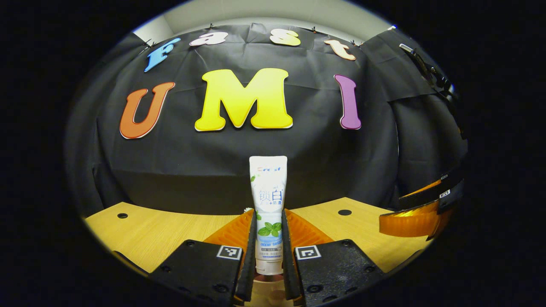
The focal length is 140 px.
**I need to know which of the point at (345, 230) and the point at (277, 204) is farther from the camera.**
point at (345, 230)

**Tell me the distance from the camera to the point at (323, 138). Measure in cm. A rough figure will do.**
50

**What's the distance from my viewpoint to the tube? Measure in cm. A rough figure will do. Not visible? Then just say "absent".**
13

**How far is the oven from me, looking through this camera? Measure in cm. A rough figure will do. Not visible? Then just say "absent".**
absent

